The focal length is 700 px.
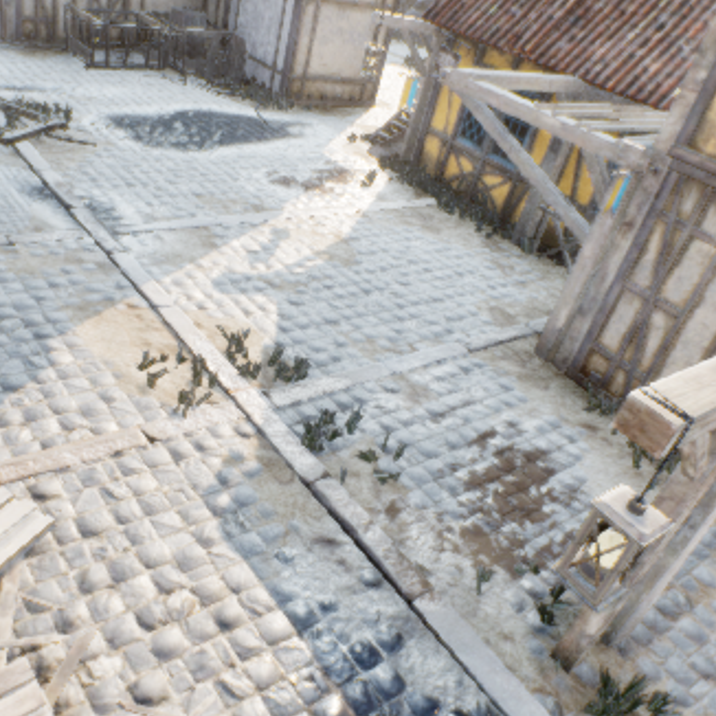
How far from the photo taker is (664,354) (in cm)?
842

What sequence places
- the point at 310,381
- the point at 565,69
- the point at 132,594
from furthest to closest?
the point at 565,69 > the point at 310,381 > the point at 132,594

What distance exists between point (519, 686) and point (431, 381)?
12.9 ft

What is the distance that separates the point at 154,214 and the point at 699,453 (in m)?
8.60

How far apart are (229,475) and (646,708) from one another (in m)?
3.83

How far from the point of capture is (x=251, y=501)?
621 centimetres

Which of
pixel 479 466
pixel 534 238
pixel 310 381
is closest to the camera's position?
pixel 479 466

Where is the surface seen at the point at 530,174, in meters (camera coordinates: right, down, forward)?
(2.20, -2.38, 9.32)

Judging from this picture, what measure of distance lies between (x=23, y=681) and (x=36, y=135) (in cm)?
1023

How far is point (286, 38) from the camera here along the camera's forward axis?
16.7 meters

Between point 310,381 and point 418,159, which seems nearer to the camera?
point 310,381

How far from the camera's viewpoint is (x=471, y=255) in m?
12.1

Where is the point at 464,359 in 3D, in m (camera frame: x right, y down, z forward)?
(1.34, 0.02, 9.20)

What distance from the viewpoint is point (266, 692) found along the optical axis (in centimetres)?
480

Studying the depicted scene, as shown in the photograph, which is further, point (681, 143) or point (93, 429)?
point (681, 143)

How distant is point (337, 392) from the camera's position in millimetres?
7908

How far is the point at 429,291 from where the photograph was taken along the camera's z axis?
10.6 meters

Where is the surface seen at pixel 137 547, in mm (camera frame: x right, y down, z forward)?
(-1777, 1516, 5491)

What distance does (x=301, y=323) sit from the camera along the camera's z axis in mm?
8930

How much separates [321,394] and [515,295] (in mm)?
4654

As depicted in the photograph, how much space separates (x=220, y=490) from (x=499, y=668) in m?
2.70

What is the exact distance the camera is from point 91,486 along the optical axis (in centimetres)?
588

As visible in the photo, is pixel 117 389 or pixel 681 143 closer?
pixel 117 389
